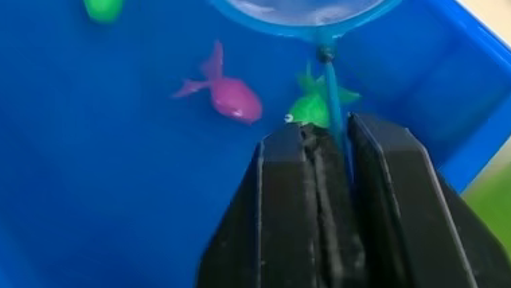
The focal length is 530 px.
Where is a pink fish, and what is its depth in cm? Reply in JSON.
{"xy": [221, 96], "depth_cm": 23.5}
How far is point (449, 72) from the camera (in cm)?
23.7
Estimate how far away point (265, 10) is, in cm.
16.8
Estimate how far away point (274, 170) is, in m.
0.071
